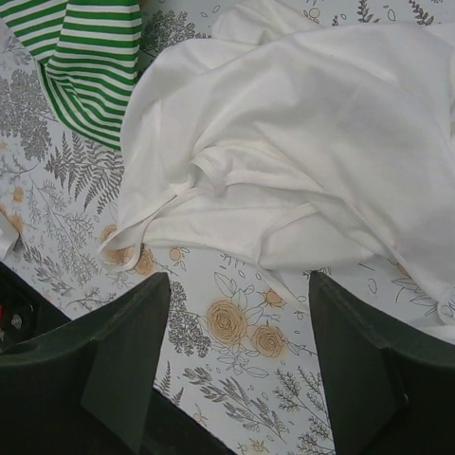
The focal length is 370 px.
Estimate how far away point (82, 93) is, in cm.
34.1
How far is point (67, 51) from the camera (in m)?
0.309
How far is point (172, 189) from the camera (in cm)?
33.6
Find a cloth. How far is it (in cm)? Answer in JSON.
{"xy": [429, 116], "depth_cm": 20.4}
